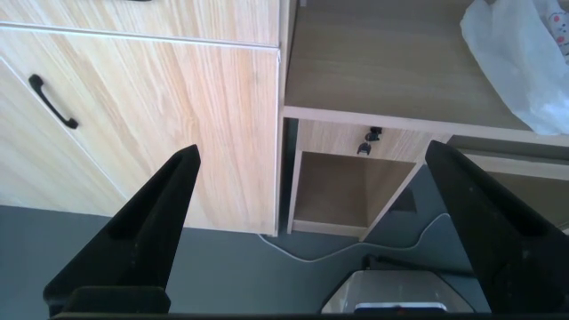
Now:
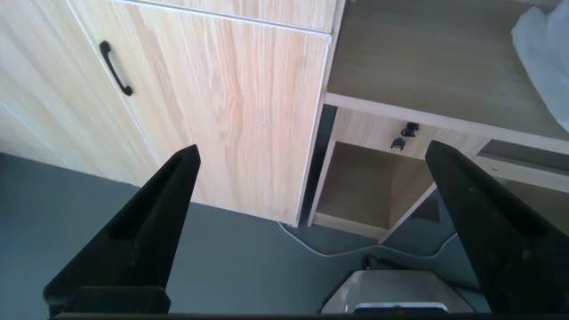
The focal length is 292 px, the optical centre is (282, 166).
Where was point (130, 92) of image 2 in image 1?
[75, 125]
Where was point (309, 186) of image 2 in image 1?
[284, 194]
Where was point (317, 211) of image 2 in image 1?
[295, 218]
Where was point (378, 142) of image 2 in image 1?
[344, 148]
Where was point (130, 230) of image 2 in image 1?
on the gripper
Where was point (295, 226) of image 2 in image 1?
[275, 235]
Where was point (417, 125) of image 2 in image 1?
[380, 129]
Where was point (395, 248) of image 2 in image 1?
[377, 244]
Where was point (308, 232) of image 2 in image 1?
[289, 240]
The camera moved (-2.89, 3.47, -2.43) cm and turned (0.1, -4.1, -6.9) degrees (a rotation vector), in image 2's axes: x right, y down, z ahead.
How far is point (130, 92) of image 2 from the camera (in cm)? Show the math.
Same point in image 1: (75, 125)
Lens distortion: small
With the camera's turn undone = (75, 125) rotated by (-0.1, 4.1, 6.9) degrees = (111, 105)
Disparity in x = 111 - 130 = -19 px
Pixels from centre = 111 - 282 = -171 px
Depth = (focal length * move right - pixels from centre * move ahead) / disparity = (292 * (-2.89) - (-171) * (-2.43)) / (-19) = (-843.88 - 415.53) / (-19) = -1259.41 / (-19) = 66.3 cm
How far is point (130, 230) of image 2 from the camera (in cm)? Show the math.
Same point in image 1: it moves with the camera, so can't triangulate
Depth by eye ≈ 8.7 cm
